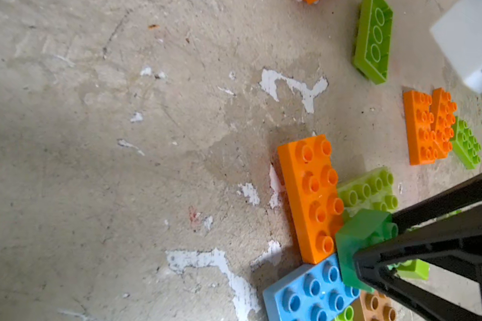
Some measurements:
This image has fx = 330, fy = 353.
**Towing the blue brick located at <308, 297> and the lime green brick located at <374, 31> away from the lens together, is the blue brick located at <308, 297> the trailing one?**
yes

**Of the blue brick located at <308, 297> and the lime green brick located at <374, 31>, is the blue brick located at <308, 297> the one that isn't nearer the camera?**
no

